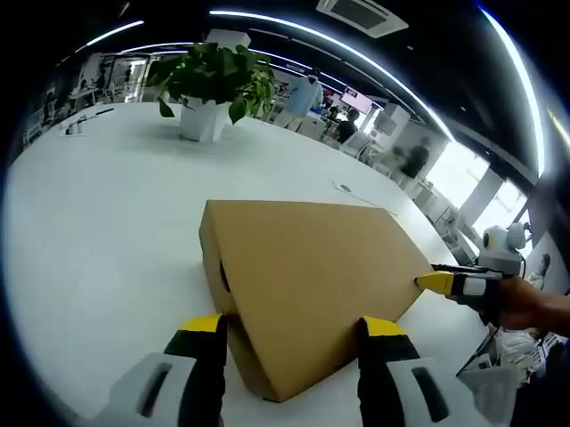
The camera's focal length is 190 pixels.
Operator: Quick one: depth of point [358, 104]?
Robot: 8 ft
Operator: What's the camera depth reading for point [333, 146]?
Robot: 8 ft
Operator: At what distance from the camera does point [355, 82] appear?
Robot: 13 ft
